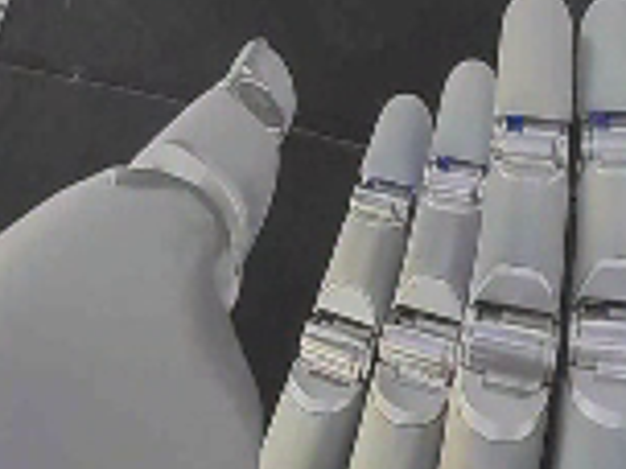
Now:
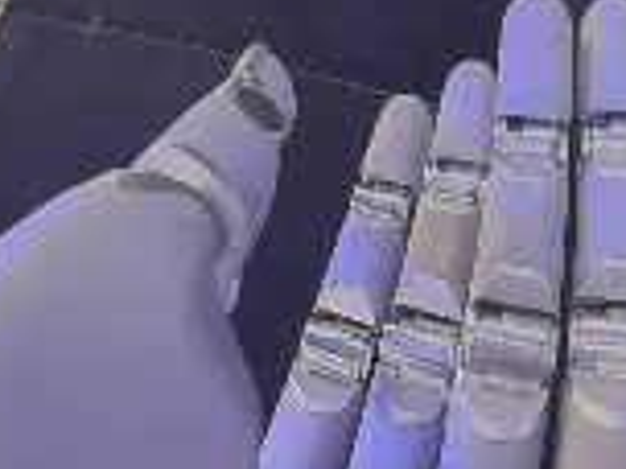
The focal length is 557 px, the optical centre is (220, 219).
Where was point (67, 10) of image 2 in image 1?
[51, 62]
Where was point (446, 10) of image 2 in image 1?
[424, 61]
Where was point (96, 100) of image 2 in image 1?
[77, 154]
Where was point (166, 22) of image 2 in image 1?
[146, 77]
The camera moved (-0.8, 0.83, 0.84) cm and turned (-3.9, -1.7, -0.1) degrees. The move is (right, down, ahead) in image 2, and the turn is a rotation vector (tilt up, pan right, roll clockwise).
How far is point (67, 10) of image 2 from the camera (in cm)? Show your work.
Same point in image 1: (51, 62)
Lens distortion: too large to triangulate
Estimated depth ≈ 100.5 cm
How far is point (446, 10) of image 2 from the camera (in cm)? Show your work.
Same point in image 1: (424, 61)
Lens distortion: too large to triangulate
Estimated depth ≈ 70.9 cm
